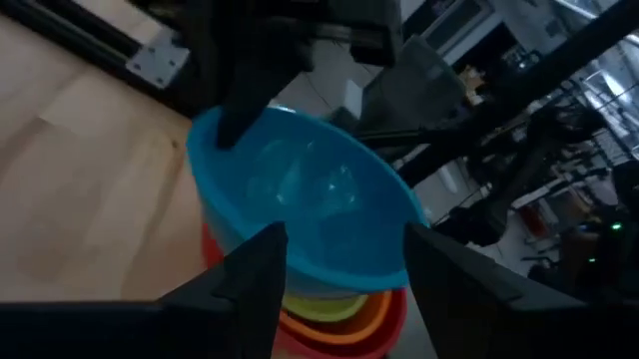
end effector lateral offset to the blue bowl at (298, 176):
Left by 3cm.
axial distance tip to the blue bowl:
12cm.
